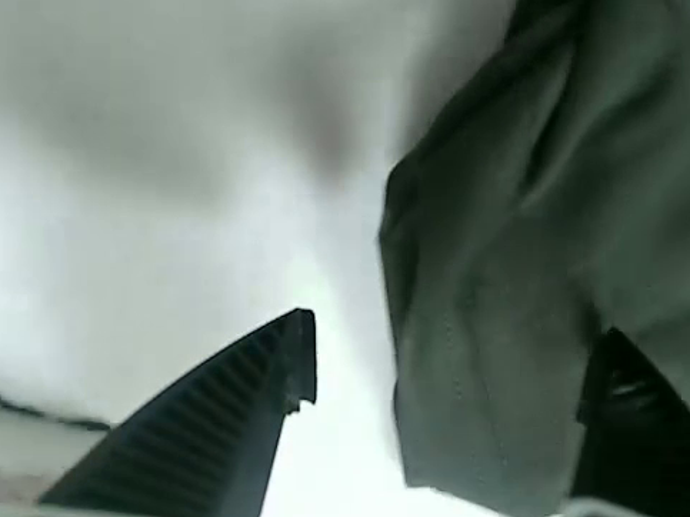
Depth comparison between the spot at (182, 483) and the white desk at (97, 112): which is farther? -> white desk at (97, 112)
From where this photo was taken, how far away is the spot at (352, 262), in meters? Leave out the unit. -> 0.149
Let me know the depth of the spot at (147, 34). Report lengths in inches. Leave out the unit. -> 5.0
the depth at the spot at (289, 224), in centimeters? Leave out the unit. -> 14.6
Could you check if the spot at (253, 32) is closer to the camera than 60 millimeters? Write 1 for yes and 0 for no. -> 0
